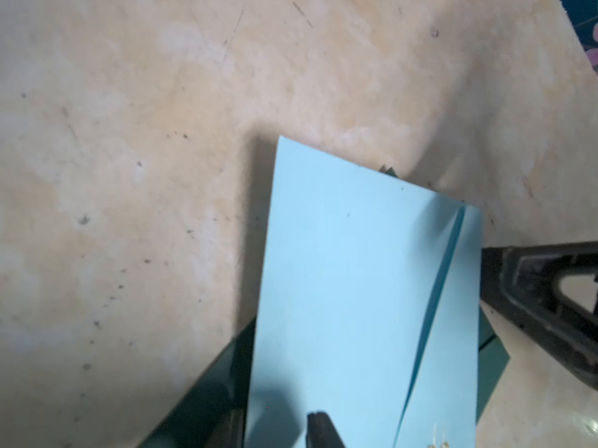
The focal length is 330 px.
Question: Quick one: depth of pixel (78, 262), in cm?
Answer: 8.1 cm.

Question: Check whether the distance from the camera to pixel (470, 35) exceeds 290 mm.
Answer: No.

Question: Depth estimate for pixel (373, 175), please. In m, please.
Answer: 0.120 m.

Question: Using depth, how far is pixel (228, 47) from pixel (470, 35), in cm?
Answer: 15.6 cm.

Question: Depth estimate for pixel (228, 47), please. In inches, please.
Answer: 4.5 in.

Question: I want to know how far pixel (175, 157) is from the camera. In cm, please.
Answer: 9.8 cm.

